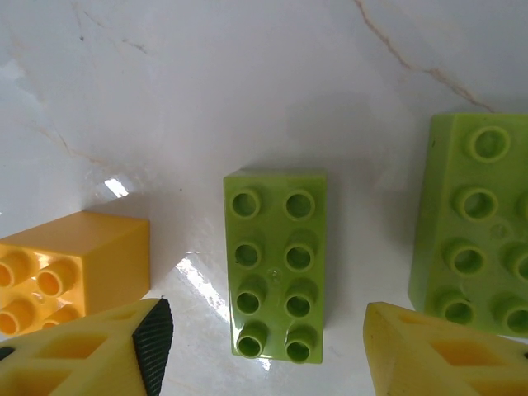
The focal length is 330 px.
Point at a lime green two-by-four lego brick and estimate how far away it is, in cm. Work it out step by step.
Position in the image: (274, 264)
Edges: (228, 266), (324, 266)
Span in pixels = 324 - 228 = 96 px
Real span ≈ 3.1 cm
Distance from the camera = focal length × real span / span in pixels = 330 × 3.1 / 96 = 10.7 cm
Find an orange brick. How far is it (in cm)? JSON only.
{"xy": [74, 264], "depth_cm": 9.5}
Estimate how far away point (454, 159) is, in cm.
8.9
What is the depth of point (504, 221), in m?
0.089
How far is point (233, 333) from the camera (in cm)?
11.3
